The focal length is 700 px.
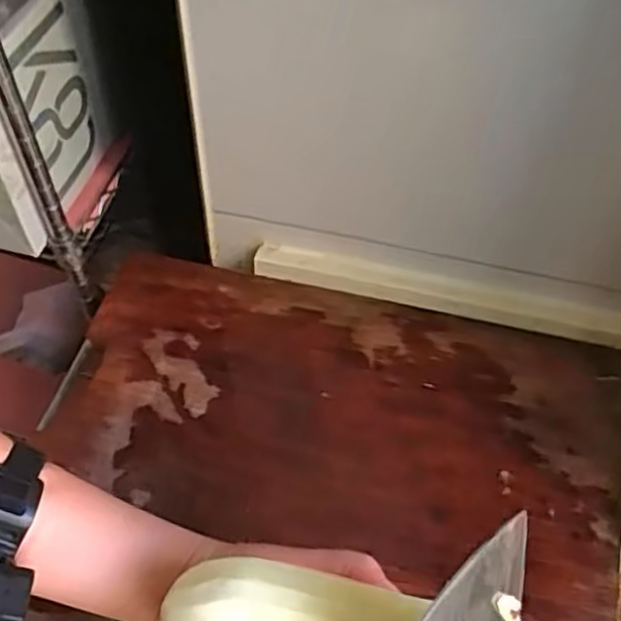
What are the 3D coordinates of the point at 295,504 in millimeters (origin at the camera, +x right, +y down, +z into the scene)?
(-13, 163, 571)

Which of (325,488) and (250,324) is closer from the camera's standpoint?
(325,488)

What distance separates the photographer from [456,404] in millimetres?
627

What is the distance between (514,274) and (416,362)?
4.73 inches

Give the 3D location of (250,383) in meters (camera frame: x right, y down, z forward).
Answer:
(-0.057, 0.069, 0.635)

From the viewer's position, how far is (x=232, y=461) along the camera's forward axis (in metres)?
0.584

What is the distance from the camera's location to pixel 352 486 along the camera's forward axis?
1.881 ft

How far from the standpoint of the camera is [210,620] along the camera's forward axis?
1.026ft

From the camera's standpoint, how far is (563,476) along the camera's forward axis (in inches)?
22.83

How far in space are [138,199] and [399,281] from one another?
30.4 cm

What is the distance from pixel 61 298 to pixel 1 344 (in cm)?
9.0

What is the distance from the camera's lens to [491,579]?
29.1 cm

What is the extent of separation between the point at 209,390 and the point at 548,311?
1.055 ft

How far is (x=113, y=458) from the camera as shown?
1.910 feet

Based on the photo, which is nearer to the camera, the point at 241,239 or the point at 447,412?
the point at 447,412

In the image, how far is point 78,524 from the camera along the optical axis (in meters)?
0.376

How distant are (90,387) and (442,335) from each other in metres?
0.332

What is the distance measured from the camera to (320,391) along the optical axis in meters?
0.632

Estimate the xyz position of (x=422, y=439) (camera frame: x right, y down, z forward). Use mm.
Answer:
(95, 112, 602)

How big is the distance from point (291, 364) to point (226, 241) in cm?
16.1

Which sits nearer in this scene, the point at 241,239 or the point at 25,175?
the point at 25,175
